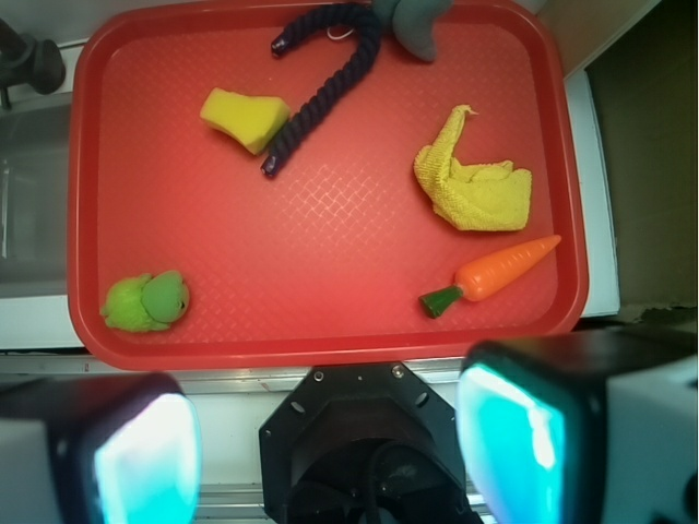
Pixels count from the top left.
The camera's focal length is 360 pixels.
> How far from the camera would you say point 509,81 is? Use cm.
Roughly 29.4 cm from the viewpoint.
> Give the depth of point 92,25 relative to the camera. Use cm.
That's 28.1 cm.
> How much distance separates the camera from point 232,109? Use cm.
26.3 cm, roughly.
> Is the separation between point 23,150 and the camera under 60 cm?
Yes
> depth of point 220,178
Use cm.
I'd estimate 28.3 cm.
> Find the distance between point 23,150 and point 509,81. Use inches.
16.8 in or so.
